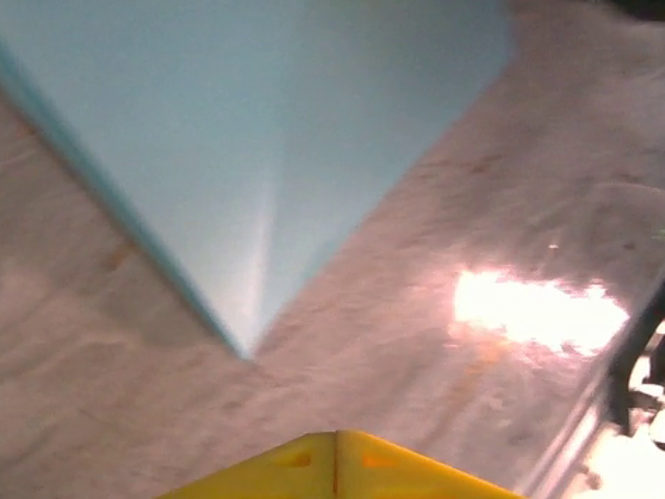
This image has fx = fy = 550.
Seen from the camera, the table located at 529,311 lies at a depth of 189 mm.
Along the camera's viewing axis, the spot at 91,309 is 82 mm out.
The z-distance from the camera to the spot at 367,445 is 83 mm.
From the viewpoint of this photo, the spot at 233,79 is 88 mm away.
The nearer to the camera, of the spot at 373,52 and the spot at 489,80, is the spot at 373,52.
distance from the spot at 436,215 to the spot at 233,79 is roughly 66 mm
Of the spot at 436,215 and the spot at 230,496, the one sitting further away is the spot at 436,215.
